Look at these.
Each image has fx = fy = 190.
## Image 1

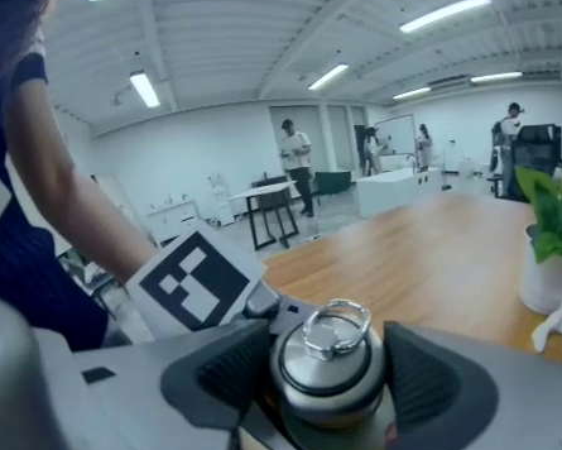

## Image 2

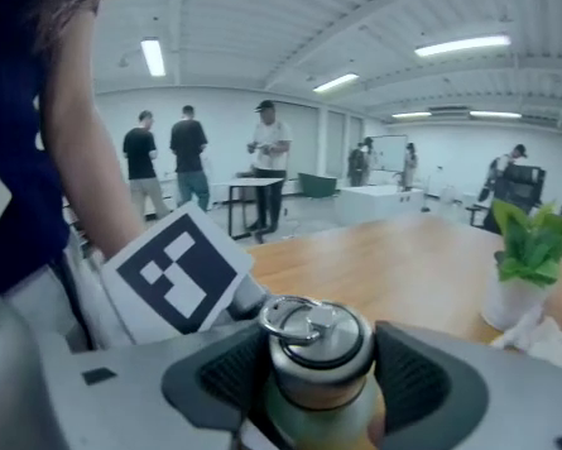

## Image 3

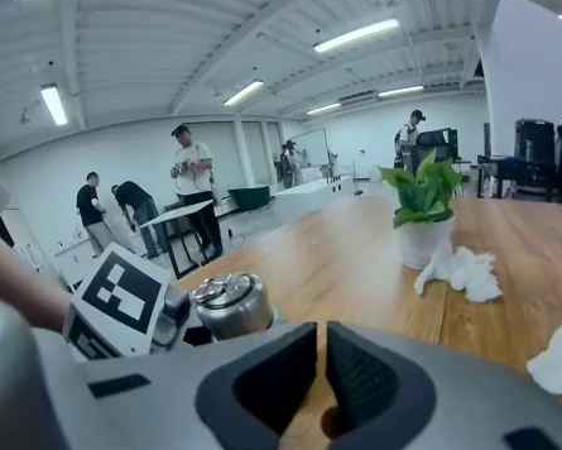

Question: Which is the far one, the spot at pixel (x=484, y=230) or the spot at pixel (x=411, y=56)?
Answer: spot at pixel (x=411, y=56)

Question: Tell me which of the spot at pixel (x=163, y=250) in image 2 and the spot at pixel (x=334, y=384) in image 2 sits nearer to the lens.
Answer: spot at pixel (x=334, y=384) in image 2

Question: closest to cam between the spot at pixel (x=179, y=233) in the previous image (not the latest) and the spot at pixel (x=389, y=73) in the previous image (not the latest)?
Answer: spot at pixel (x=179, y=233) in the previous image (not the latest)

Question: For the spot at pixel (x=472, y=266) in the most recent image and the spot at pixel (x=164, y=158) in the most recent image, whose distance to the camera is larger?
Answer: spot at pixel (x=164, y=158) in the most recent image

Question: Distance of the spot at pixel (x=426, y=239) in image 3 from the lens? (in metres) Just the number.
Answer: 0.23

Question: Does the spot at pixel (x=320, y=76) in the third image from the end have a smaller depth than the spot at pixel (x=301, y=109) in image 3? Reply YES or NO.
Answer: YES

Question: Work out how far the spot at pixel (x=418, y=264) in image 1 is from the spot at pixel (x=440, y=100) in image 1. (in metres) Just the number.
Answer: 5.89

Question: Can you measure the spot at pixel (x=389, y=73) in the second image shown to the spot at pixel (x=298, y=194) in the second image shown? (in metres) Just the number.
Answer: 3.32

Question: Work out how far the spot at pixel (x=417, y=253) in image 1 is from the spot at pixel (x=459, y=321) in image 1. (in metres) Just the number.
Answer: 0.18

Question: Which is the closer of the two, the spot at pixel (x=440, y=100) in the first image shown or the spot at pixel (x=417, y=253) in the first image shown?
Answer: spot at pixel (x=417, y=253) in the first image shown

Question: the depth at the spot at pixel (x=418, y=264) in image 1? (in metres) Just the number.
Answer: 0.28

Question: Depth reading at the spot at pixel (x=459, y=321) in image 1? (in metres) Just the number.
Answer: 0.15

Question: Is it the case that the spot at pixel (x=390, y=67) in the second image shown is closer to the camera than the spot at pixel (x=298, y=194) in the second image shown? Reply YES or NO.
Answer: YES

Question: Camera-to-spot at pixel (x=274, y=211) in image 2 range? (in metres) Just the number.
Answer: 2.64

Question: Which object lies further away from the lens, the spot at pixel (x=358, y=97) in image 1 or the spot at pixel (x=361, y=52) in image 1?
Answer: spot at pixel (x=358, y=97) in image 1

